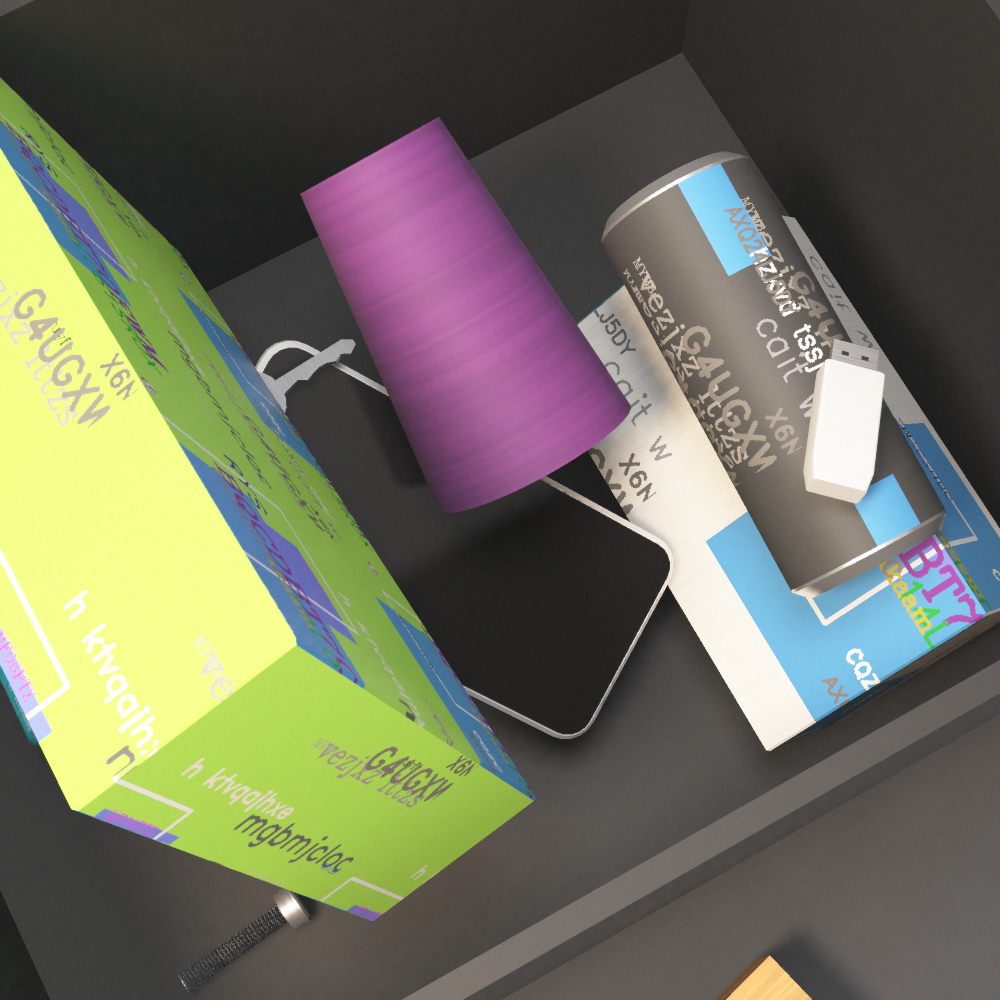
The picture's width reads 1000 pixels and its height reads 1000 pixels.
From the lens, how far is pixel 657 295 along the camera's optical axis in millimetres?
541

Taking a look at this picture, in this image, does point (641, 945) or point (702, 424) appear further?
point (641, 945)

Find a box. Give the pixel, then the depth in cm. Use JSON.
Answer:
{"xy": [204, 576], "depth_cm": 35.8}

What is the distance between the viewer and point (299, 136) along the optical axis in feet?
2.073

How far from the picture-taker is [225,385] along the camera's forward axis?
481 mm

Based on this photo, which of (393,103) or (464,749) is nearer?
(464,749)

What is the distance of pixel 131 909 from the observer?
634mm

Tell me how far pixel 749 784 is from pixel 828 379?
0.619 feet

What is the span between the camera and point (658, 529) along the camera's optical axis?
2.022ft

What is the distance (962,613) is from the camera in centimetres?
55.9

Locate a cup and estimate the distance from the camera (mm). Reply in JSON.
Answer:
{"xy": [460, 322], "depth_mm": 516}

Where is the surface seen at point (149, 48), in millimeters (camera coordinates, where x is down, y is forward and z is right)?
(-138, 540, -107)

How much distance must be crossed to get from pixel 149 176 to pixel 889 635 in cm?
29.2

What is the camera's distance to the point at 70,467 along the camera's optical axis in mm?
379

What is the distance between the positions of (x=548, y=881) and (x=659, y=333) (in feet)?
0.688

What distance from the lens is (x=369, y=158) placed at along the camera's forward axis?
1.673ft

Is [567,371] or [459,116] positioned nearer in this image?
[567,371]

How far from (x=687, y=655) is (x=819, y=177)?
0.606 feet

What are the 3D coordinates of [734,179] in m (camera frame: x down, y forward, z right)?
(-0.097, 0.537, 0.071)
